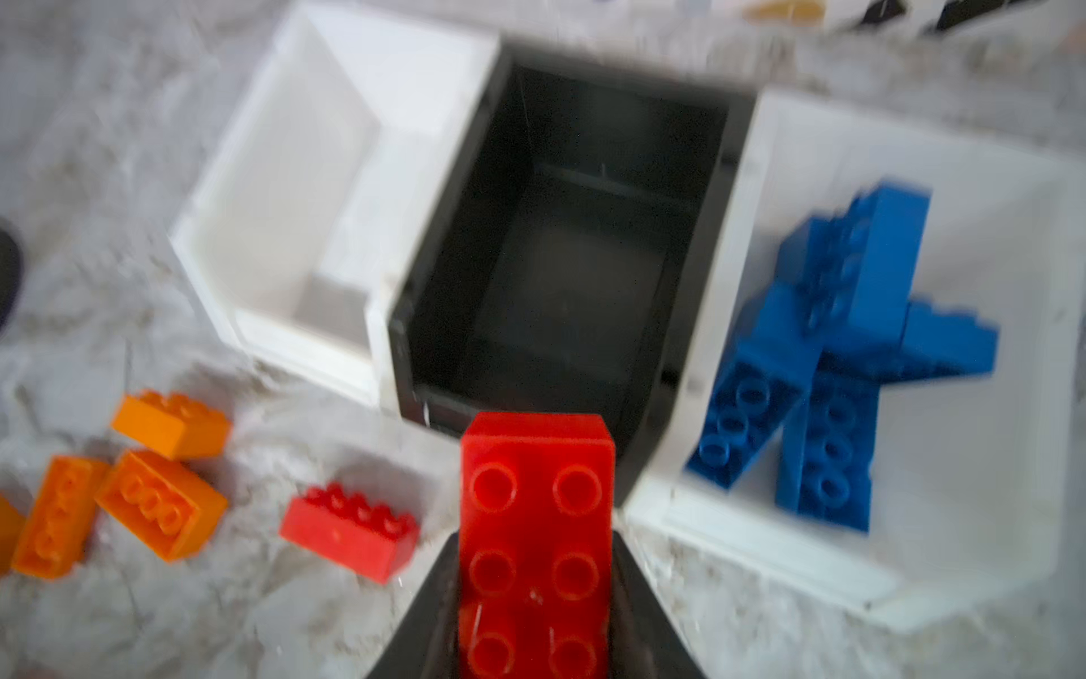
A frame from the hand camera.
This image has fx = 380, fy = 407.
the orange brick seen at column 164, row 503 maximum length: 7 cm
greater camera distance (the orange brick seen at column 164, row 503, the blue lego seen at column 827, row 448): the orange brick
range the red lego seen at column 537, row 491 to the blue lego seen at column 827, row 448: 18 cm
lens-to-red lego seen at column 537, row 491 distance: 8 cm
